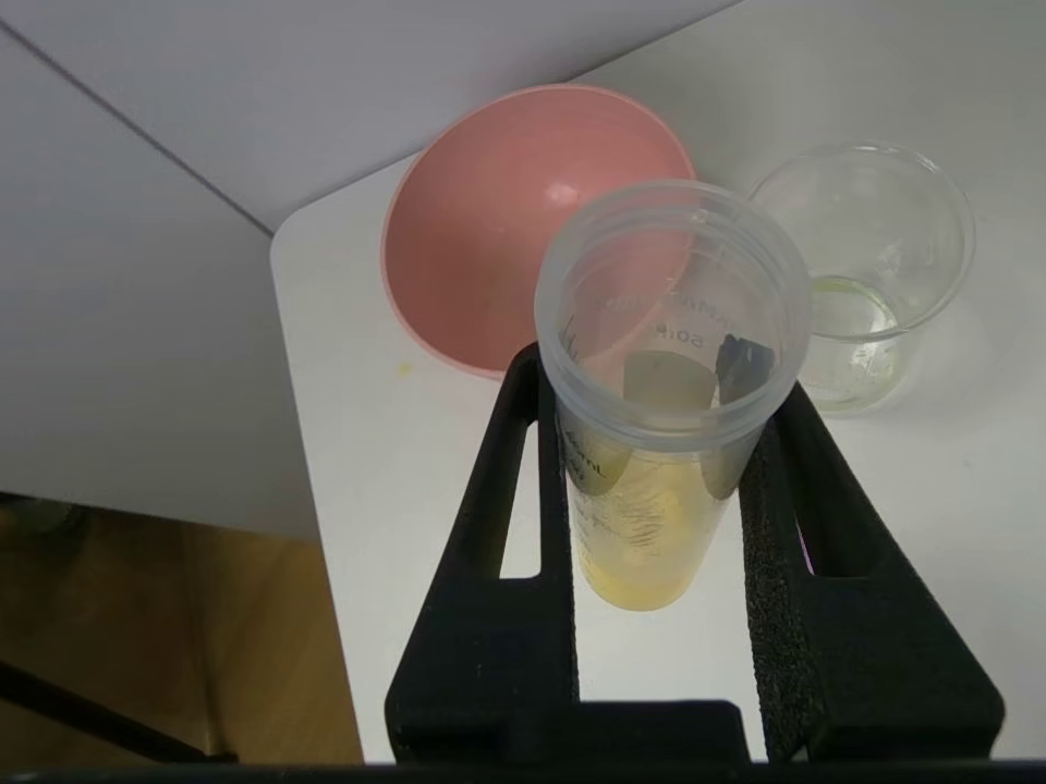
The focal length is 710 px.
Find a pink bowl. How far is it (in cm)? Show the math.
Location: (558, 143)
Opposite edges: (403, 324), (624, 96)
Size in pixels = sqrt((624 - 403)^2 + (324 - 96)^2) = 318 px
Actual size: about 14.6 cm
Depth = focal length * actual size / size in pixels = 710 * 14.6 / 318 = 32.6 cm
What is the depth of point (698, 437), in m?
0.091
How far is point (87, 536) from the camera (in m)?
1.321
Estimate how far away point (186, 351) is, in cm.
54.8
